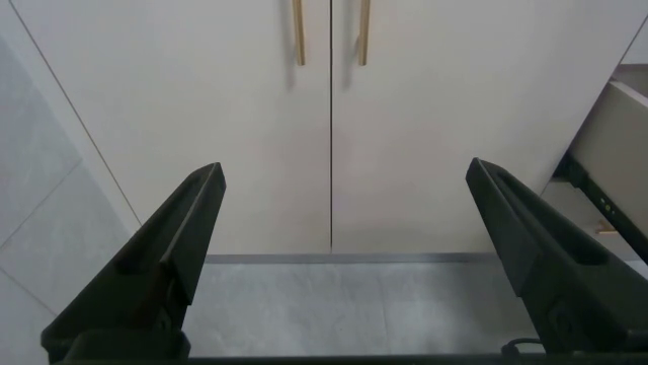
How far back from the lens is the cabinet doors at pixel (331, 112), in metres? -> 0.52 m
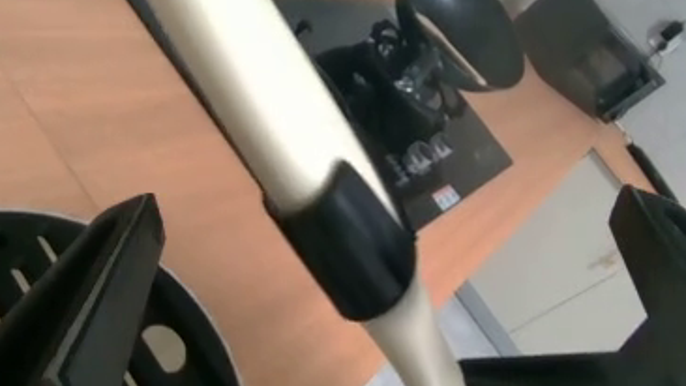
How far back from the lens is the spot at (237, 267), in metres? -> 0.56 m
